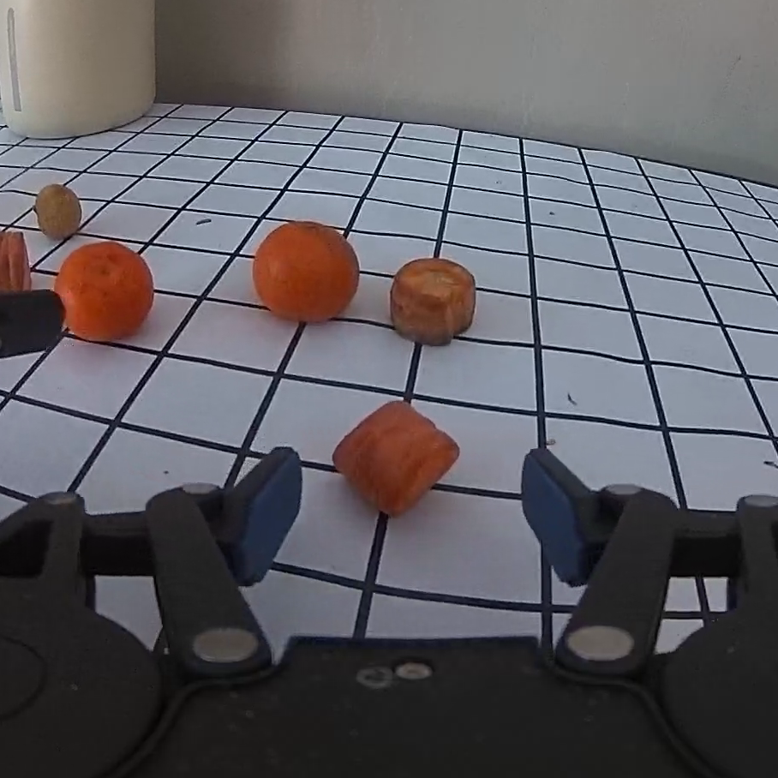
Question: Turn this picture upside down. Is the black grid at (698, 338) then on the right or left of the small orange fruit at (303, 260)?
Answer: left

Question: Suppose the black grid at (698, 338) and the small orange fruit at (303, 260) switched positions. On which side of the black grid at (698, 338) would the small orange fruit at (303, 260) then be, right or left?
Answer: right

